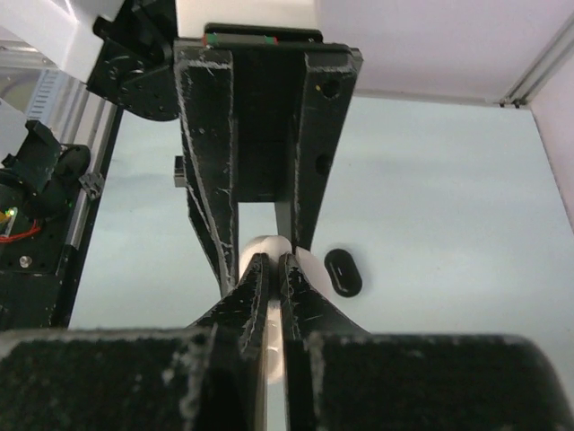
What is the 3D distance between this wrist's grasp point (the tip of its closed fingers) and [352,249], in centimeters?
40.6

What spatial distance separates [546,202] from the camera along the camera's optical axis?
61.1 cm

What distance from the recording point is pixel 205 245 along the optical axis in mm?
192

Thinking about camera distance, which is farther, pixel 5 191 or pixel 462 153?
pixel 462 153

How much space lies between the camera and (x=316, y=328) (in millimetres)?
79

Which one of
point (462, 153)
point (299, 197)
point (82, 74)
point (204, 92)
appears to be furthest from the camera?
point (462, 153)

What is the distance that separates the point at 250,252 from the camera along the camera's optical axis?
0.156 metres

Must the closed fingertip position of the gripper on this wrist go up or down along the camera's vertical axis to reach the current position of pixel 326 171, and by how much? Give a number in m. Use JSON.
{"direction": "up", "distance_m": 0.037}

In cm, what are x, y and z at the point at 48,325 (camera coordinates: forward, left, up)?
(45.7, 28.9, -13.4)

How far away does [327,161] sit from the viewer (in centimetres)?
17.0

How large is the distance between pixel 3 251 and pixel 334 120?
510 millimetres

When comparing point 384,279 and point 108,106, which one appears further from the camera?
point 108,106

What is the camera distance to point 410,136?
0.646 m

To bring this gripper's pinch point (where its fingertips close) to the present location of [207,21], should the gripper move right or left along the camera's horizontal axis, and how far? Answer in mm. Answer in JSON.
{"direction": "left", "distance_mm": 27}

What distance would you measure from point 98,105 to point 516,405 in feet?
2.272

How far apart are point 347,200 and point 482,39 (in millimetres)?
363

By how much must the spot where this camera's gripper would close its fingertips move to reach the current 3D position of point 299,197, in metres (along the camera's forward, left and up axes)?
(0.021, -0.009, 0.026)

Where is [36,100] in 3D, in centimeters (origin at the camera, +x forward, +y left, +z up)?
(60.6, 40.3, 18.5)

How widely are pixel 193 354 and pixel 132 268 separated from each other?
51.2 centimetres

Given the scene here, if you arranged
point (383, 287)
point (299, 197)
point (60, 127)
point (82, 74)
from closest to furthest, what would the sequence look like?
point (299, 197), point (82, 74), point (383, 287), point (60, 127)

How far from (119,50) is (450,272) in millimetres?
487

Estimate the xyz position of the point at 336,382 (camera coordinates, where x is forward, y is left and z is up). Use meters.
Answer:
(0.032, -0.004, -0.014)

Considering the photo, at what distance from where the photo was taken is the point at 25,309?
1.512 feet

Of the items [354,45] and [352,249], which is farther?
[354,45]

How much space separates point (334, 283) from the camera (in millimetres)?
503

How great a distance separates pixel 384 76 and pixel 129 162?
477 millimetres

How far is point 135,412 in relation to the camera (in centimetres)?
3.0
